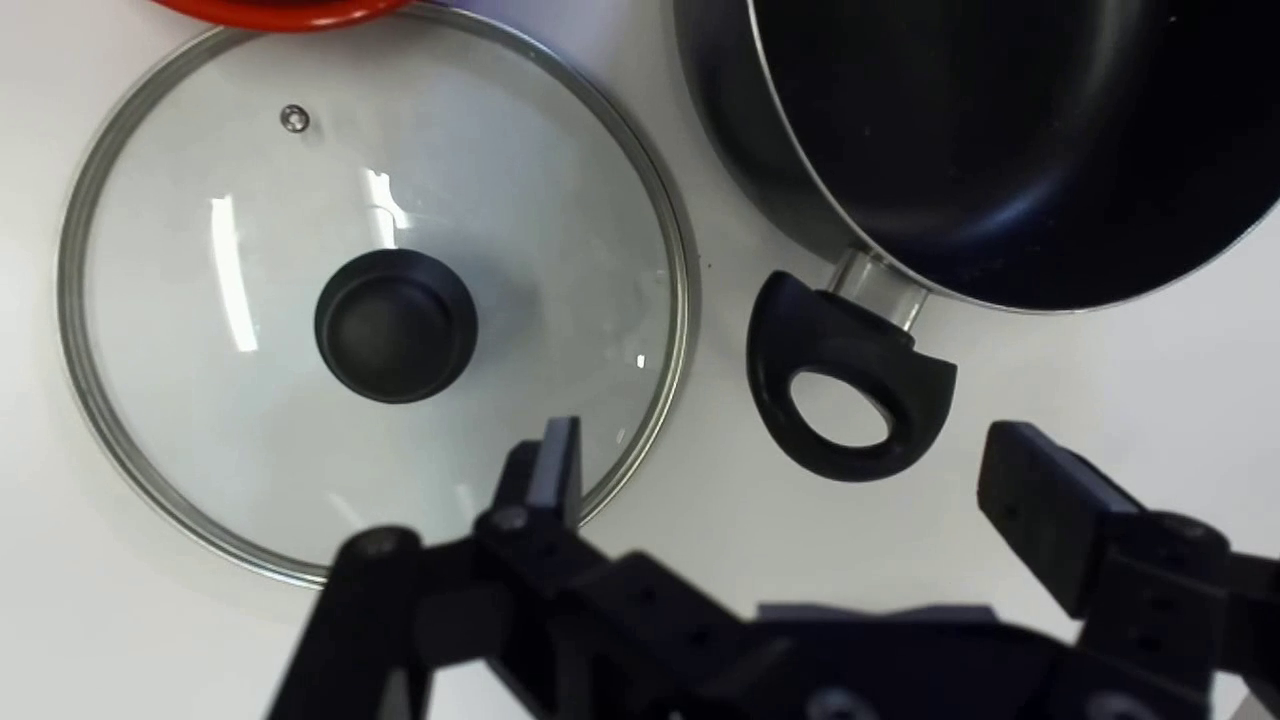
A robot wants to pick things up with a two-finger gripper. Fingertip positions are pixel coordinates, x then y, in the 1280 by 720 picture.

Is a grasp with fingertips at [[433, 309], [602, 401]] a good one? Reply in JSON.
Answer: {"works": false, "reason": "finger_hits_object"}

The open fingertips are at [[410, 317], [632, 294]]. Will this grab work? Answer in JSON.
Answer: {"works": false, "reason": "finger_hits_object"}

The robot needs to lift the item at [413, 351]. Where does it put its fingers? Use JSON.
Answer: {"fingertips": [[300, 270], [494, 359]]}

